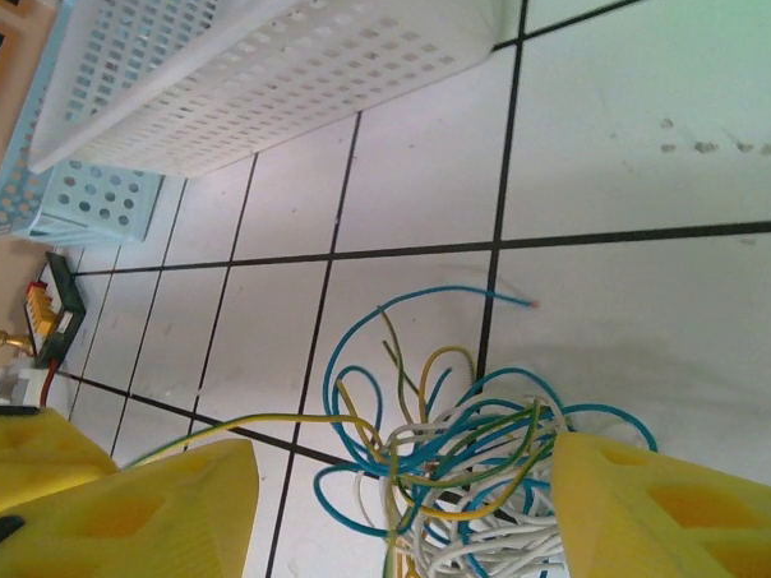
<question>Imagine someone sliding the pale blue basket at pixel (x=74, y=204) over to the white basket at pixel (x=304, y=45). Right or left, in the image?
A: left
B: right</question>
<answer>B: right</answer>
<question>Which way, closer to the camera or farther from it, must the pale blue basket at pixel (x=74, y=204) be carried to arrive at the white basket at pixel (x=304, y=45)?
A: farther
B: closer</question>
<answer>B: closer</answer>
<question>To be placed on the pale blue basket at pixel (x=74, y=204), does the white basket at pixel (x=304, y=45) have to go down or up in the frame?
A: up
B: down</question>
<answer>B: down</answer>
